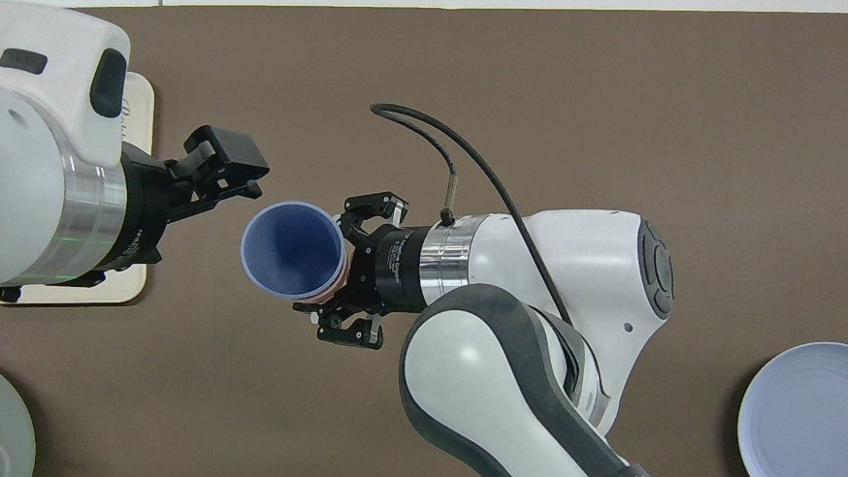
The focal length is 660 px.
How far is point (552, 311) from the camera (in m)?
0.462
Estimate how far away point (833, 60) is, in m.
0.890
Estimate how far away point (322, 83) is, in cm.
88.9
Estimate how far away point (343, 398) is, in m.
0.843
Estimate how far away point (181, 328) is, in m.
0.849
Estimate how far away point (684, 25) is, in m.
0.896
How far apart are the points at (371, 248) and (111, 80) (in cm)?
30.2
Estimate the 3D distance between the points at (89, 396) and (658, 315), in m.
0.720
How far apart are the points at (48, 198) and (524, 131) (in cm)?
69.4
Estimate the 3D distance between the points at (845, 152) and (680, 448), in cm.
45.0
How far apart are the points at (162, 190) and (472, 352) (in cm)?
19.3
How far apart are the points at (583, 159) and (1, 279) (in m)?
0.729
